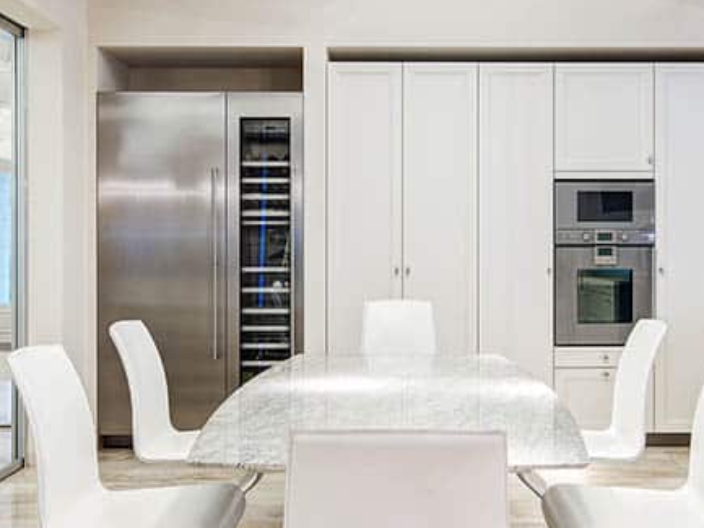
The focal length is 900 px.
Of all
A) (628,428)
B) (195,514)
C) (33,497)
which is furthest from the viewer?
(33,497)

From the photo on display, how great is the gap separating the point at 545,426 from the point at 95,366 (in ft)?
12.6

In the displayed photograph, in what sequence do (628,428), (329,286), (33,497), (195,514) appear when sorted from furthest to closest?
(329,286) > (33,497) > (628,428) > (195,514)

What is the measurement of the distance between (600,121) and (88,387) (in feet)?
11.0

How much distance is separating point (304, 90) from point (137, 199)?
1158 millimetres

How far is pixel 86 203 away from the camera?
5.37m

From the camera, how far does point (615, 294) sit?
16.7 feet

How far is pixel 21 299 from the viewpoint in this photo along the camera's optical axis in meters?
4.94

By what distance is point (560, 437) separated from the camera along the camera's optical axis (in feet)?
6.64

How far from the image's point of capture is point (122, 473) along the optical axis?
190 inches

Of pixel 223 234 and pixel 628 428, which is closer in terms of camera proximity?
pixel 628 428

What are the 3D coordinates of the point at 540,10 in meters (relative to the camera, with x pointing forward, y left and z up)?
(5.13, -1.09, 1.46)

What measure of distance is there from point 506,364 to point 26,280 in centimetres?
281

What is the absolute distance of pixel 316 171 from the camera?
527 centimetres

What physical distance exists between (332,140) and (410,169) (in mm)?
477

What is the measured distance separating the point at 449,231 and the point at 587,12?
150cm

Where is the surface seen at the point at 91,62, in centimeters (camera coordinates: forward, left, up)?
(539, 147, 115)

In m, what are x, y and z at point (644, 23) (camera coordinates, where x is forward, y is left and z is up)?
(5.09, -1.70, 1.40)

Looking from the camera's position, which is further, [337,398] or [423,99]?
[423,99]

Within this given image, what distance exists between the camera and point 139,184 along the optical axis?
17.7ft

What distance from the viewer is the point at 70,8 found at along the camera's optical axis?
5114mm

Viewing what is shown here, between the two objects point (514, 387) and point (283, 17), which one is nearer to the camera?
point (514, 387)

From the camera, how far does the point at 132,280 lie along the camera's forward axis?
5.39 meters
